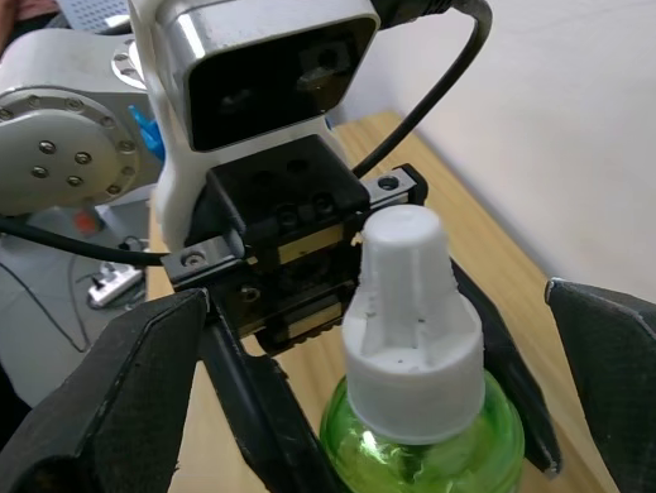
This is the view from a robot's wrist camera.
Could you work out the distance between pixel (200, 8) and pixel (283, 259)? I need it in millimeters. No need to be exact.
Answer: 66 millimetres.
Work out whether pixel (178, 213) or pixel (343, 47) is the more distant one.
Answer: Pixel (178, 213).
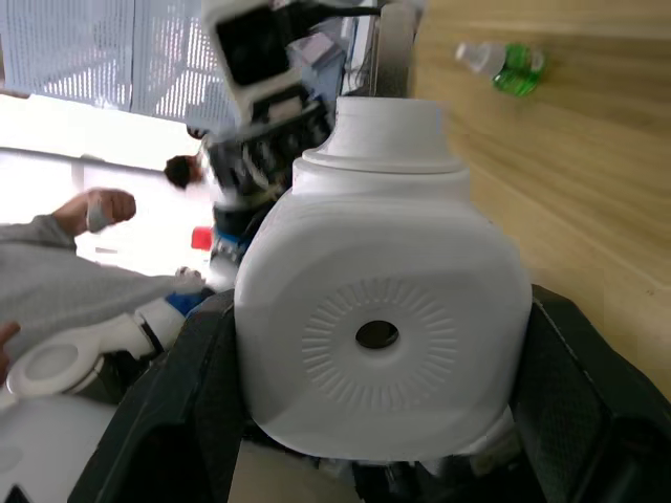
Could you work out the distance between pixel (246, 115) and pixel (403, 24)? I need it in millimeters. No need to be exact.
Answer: 196 millimetres.
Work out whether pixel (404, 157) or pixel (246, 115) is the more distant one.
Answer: Pixel (246, 115).
